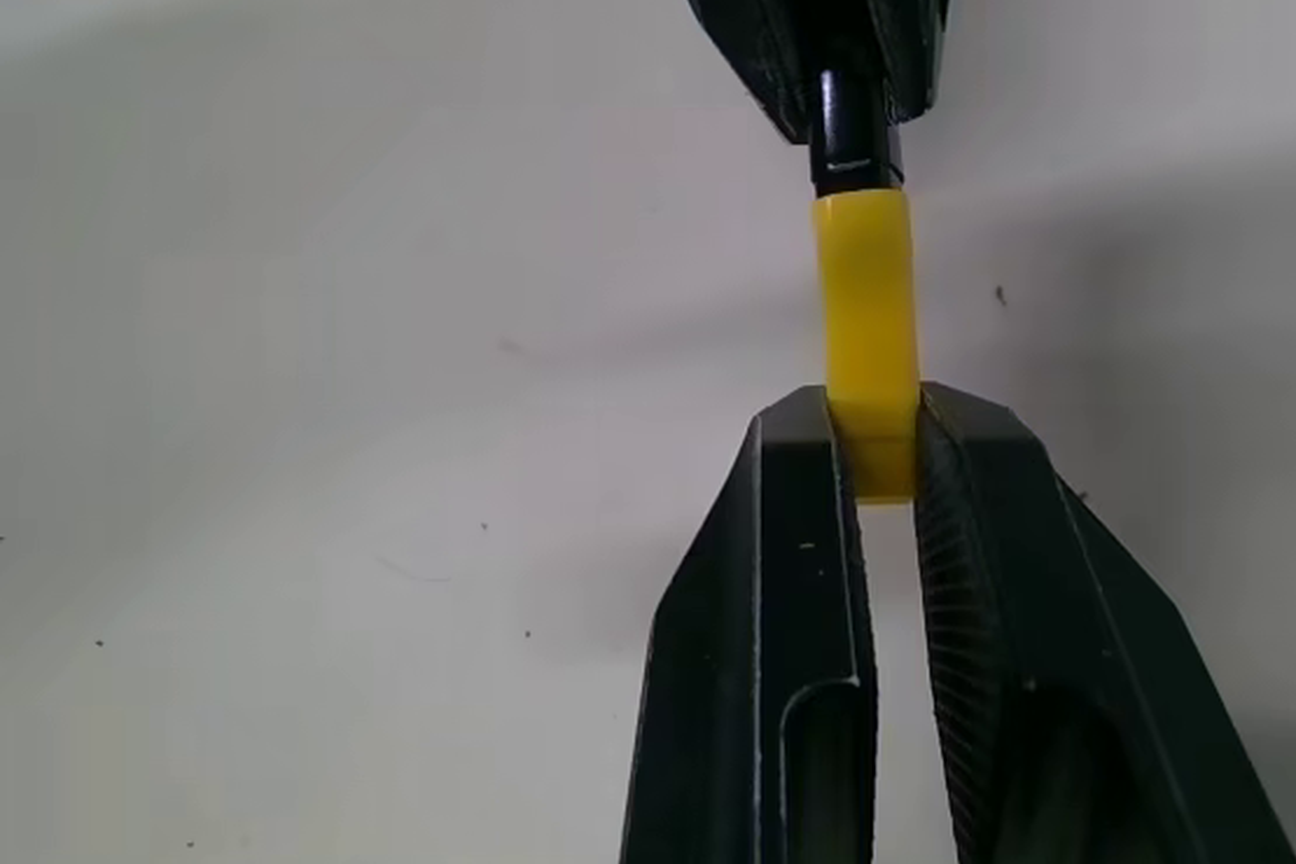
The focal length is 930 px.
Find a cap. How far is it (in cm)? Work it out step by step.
Pixel: (865, 335)
Edge pixels: (860, 192), (883, 504)
Size in the image = √((883 − 860)² + (504 − 192)²) = 313 px
True size ≈ 3.2 cm
Depth = focal length × true size ÷ size in the image = 930 × 3.2 ÷ 313 = 9.5 cm
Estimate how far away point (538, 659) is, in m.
0.14
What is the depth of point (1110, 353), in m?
0.15
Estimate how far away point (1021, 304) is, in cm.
15.6
